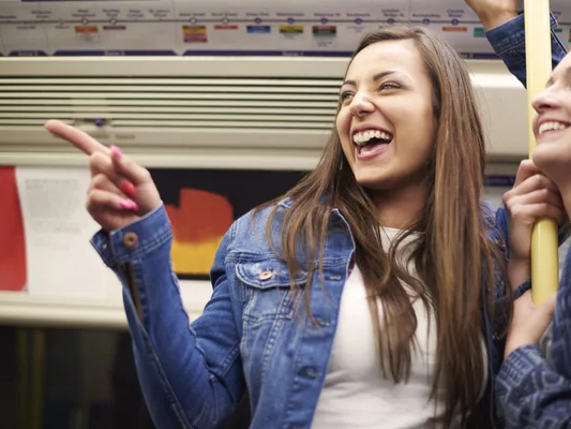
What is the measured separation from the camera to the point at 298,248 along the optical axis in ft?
4.14

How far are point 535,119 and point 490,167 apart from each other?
2.55 ft

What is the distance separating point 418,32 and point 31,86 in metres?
1.21

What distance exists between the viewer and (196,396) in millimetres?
1161

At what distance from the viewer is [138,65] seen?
1961 mm

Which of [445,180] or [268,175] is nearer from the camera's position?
[445,180]

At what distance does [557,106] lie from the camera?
1.18 m

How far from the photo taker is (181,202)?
214 centimetres

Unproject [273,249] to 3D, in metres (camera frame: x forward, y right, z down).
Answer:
(1.26, -0.02, 0.06)

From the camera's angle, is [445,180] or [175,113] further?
[175,113]

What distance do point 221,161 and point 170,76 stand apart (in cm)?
28

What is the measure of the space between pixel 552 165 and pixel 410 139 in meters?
0.26

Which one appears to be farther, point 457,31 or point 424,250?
point 457,31

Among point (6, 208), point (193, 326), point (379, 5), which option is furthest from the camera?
point (6, 208)

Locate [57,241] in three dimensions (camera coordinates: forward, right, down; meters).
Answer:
(2.17, -0.71, 0.09)

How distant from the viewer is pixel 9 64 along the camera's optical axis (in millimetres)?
2010

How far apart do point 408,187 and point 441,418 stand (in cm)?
45

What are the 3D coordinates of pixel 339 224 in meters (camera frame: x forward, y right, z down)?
(1.31, 0.10, 0.02)

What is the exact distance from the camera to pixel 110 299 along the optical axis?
212 cm

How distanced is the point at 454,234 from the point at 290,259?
0.30 m

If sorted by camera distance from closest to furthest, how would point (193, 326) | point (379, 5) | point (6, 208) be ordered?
point (193, 326), point (379, 5), point (6, 208)

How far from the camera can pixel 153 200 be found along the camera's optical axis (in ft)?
3.30

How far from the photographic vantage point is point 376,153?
1.30m
